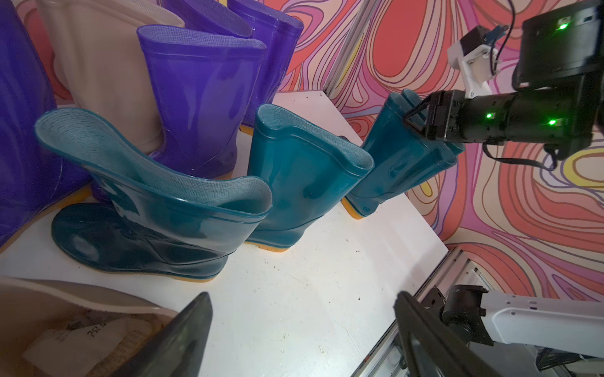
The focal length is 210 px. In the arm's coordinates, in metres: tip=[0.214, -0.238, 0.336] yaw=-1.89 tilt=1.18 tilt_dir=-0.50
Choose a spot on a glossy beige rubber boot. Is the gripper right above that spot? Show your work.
Glossy beige rubber boot: pixel (91, 28)
Going straight down, the gripper lands at: (221, 346)
Gap right in the image ≈ -0.248 m
Gap up in the image ≈ 0.286 m
Image right, in the arm's axes = (cos(yaw), sin(yaw)) = (cos(-1.89), sin(-1.89)) = (-0.314, -0.949)
Image up, in the arm's axes = (-sin(yaw), cos(yaw)) = (0.949, -0.314)
Move = gap right · image right + gap up · image up = -0.248 · (-0.314, -0.949) + 0.286 · (0.949, -0.314) = (0.349, 0.146) m
New position = tip + move = (0.214, -0.238) + (0.349, 0.146) = (0.563, -0.092) m
Length of the move = √(0.349² + 0.146²) = 0.378 m
Lined up (within 0.02 m)? 0.378 ≥ 0.02, so no
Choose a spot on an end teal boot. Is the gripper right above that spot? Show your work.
End teal boot: pixel (311, 165)
Going straight down, the gripper lands at: (221, 346)
Gap right in the image ≈ 0.048 m
Gap up in the image ≈ 0.173 m
Image right, in the arm's axes = (cos(yaw), sin(yaw)) = (cos(-1.89), sin(-1.89)) = (-0.314, -0.949)
Image up, in the arm's axes = (-sin(yaw), cos(yaw)) = (0.949, -0.314)
Move = gap right · image right + gap up · image up = 0.048 · (-0.314, -0.949) + 0.173 · (0.949, -0.314) = (0.149, -0.100) m
New position = tip + move = (0.214, -0.238) + (0.149, -0.100) = (0.363, -0.338) m
Length of the move = √(0.149² + (-0.100)²) = 0.179 m
Lined up (within 0.02 m)? 0.179 ≥ 0.02, so no
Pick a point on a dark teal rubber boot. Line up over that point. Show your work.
Dark teal rubber boot: pixel (410, 159)
Going straight down, the gripper lands at: (221, 346)
Gap right in the image ≈ 0.260 m
Gap up in the image ≈ 0.269 m
Image right, in the arm's axes = (cos(yaw), sin(yaw)) = (cos(-1.89), sin(-1.89)) = (-0.314, -0.949)
Image up, in the arm's axes = (-sin(yaw), cos(yaw)) = (0.949, -0.314)
Move = gap right · image right + gap up · image up = 0.260 · (-0.314, -0.949) + 0.269 · (0.949, -0.314) = (0.174, -0.331) m
New position = tip + move = (0.214, -0.238) + (0.174, -0.331) = (0.388, -0.569) m
Length of the move = √(0.174² + (-0.331)²) = 0.374 m
Lined up before the move (within 0.02 m)? 0.374 ≥ 0.02, so no
